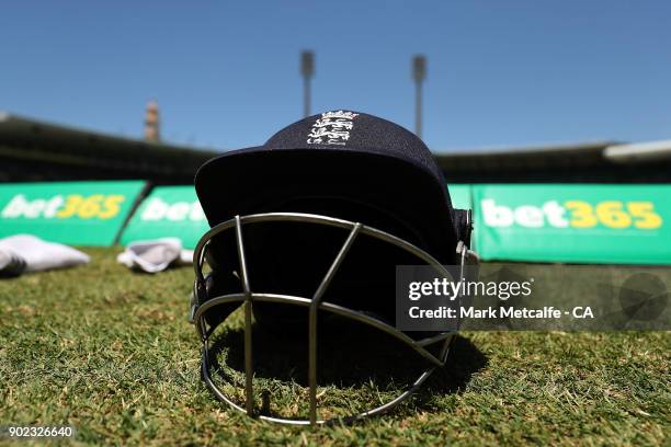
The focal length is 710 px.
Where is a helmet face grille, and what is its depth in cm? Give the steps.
Location: (306, 316)
Edge pixels: (196, 272), (433, 368)
Size in pixels = √((433 − 196)² + (368 − 272)²) = 256 px
True size ≈ 24.0 cm
Depth = focal length × true size ÷ size in pixels = 710 × 24.0 ÷ 256 = 66.6 cm
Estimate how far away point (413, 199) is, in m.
0.585
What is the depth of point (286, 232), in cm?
67.0
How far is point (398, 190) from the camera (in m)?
0.579
